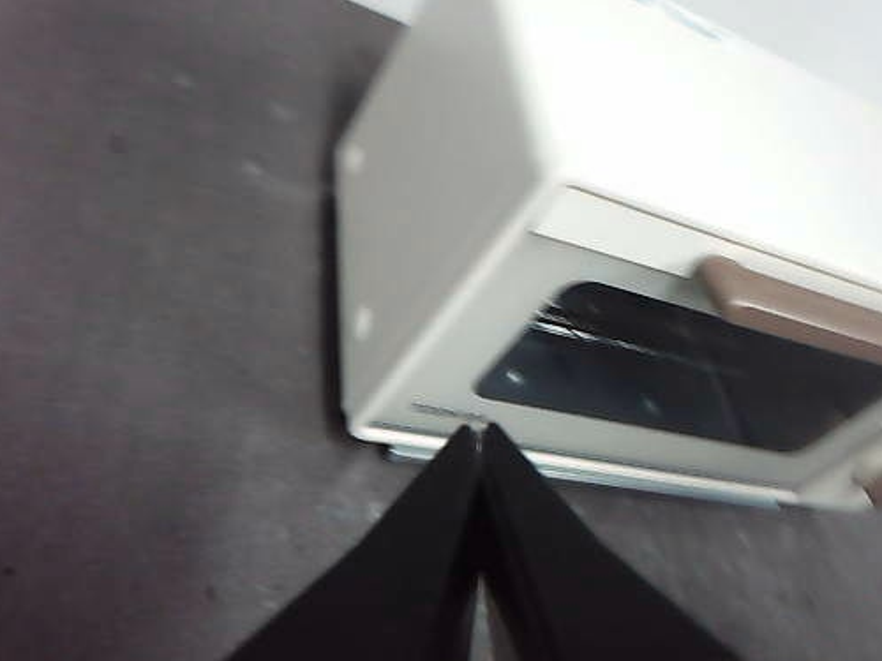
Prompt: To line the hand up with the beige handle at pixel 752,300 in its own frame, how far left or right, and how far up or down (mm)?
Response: The gripper should go 100 millimetres to the right and 50 millimetres down.

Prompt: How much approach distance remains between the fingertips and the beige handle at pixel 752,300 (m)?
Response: Approximately 0.169 metres.

